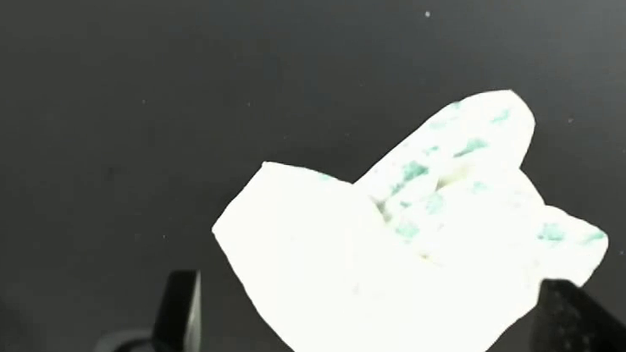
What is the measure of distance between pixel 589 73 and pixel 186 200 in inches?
9.55

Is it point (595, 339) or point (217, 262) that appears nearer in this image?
point (595, 339)

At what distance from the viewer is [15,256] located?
40.7 cm

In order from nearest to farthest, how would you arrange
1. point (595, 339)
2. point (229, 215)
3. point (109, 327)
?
point (595, 339) < point (229, 215) < point (109, 327)

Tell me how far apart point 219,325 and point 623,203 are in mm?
258

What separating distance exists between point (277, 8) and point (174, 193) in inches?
5.08

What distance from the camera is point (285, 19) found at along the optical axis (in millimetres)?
361

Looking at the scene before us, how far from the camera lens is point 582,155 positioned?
0.373 metres

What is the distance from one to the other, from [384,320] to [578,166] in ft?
0.466

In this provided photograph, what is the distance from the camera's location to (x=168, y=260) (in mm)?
402

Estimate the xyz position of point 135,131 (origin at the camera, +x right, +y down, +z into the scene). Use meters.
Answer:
(-0.110, -0.028, 0.381)

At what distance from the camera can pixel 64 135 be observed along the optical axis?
1.262 feet

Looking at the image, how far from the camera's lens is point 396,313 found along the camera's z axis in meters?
0.371

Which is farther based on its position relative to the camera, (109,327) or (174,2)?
(109,327)

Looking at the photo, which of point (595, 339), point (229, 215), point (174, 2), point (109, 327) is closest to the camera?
point (595, 339)

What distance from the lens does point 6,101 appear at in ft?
1.249

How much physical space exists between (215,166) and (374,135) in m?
0.099

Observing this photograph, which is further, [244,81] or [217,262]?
[217,262]

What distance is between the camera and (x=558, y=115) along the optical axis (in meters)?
0.368

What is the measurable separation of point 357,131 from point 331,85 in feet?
0.103

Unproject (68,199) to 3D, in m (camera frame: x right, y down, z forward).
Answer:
(-0.161, 0.015, 0.394)

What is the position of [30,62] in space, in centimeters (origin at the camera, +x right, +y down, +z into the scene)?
(-17.4, -7.0, 37.4)

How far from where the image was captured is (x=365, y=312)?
0.373m
